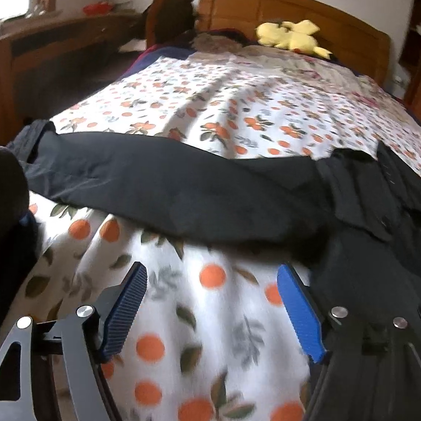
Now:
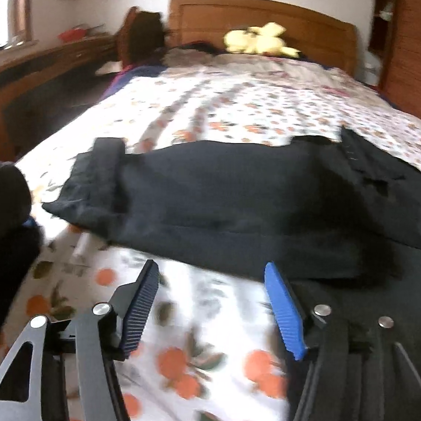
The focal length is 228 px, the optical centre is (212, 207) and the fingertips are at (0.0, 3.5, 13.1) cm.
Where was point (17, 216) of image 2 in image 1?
[12, 211]
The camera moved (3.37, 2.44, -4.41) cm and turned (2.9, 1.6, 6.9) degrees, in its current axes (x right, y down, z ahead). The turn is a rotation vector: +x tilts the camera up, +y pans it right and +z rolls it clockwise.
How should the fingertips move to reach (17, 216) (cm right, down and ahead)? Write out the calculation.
Same point in image 1: (12, 211)
Lens distortion: too large to triangulate
Depth by eye ≈ 16.3 cm
Right of the camera ≈ -19.3 cm
Down from the camera ≈ 0.9 cm
Offset = (right, down, depth) − fingertips = (-19.3, 0.9, 16.3) − (0.0, 3.5, 13.1) = (-19.3, -2.6, 3.2) cm
Between the fingers? no
